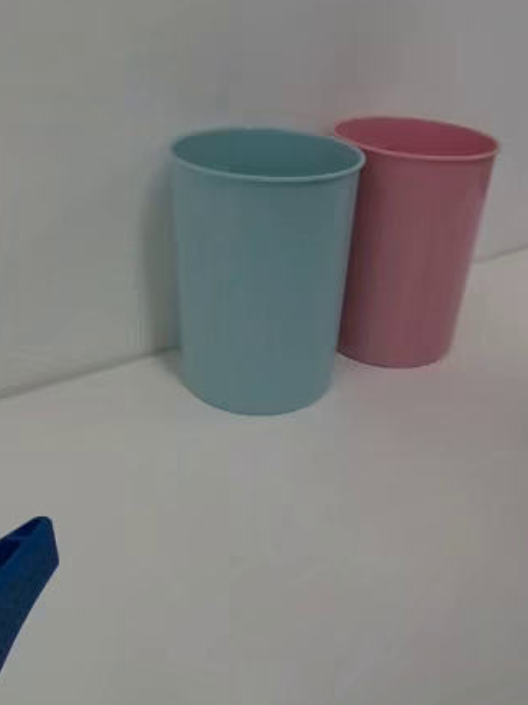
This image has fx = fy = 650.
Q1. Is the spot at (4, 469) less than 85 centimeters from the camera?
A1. yes

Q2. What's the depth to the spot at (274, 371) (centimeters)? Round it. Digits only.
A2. 48

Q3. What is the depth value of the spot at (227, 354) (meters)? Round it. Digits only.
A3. 0.48

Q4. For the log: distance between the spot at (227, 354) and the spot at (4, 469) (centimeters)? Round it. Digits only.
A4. 17

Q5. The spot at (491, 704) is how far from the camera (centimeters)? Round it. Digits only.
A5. 30

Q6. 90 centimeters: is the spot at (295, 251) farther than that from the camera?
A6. no

